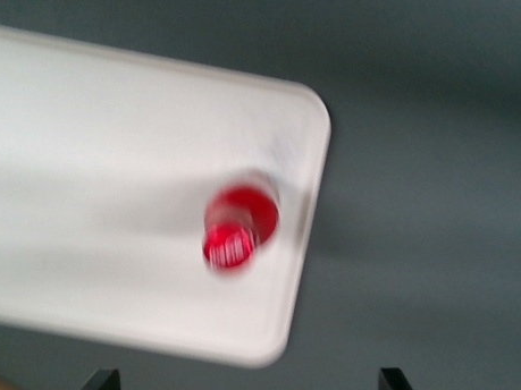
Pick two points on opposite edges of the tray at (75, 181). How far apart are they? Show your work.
Physical span ≈ 27.8 cm
Edges: (67, 333), (122, 52)
Span in the image = √((122 − 67)² + (333 − 52)²) = 286 px
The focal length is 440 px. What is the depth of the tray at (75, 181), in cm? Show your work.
Distance = focal length × physical span / span in the image = 440 × 27.8 / 286 = 42.8 cm
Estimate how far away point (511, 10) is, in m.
0.374
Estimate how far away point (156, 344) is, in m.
0.442
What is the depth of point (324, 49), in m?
0.381
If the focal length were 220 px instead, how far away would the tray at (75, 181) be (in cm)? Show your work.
Distance = focal length × physical span / span in the image = 220 × 27.8 / 286 = 21.4 cm
